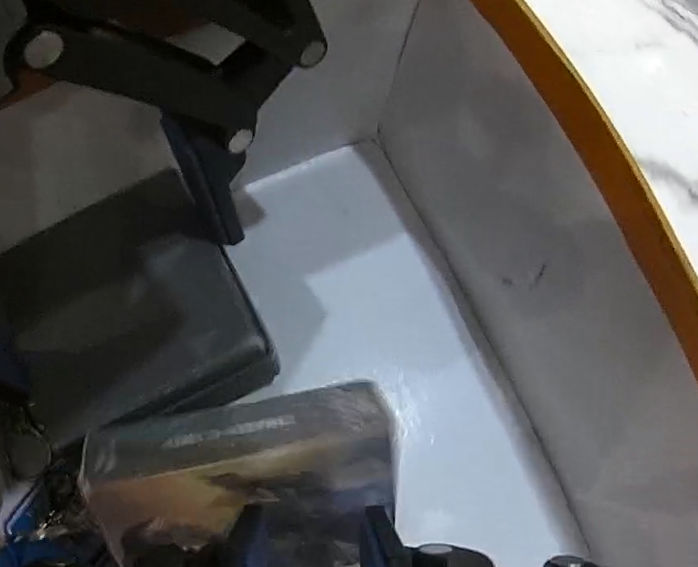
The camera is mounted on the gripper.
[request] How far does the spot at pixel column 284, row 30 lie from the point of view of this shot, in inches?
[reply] 4.9
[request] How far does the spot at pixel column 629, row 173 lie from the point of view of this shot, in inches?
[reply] 5.9
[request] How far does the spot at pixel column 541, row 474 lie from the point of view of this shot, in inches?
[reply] 9.0
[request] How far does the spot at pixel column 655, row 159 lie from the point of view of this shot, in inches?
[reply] 11.4
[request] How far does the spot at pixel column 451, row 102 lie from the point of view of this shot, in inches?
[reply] 8.2
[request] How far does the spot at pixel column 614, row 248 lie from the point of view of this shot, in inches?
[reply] 6.5
